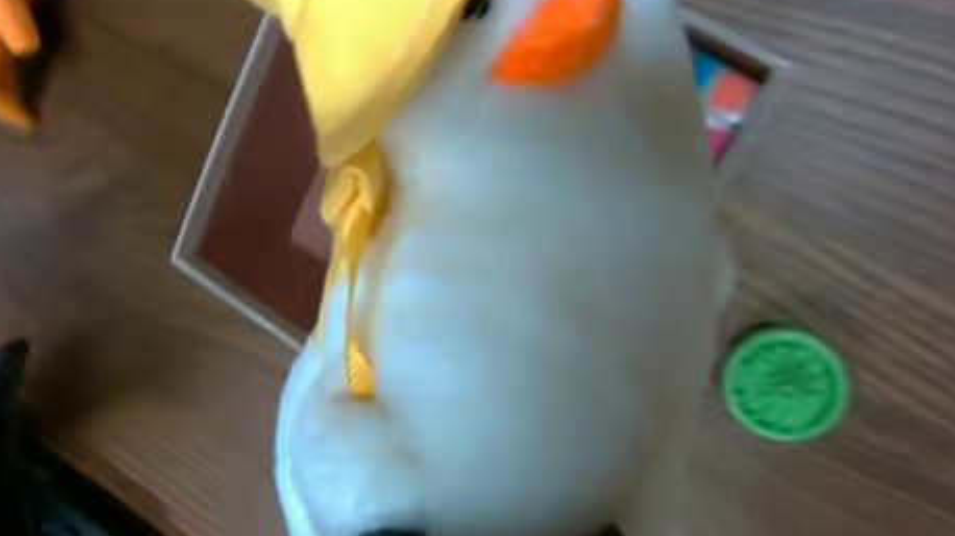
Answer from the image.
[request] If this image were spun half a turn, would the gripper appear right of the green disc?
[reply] yes
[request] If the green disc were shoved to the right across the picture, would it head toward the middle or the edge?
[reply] the edge
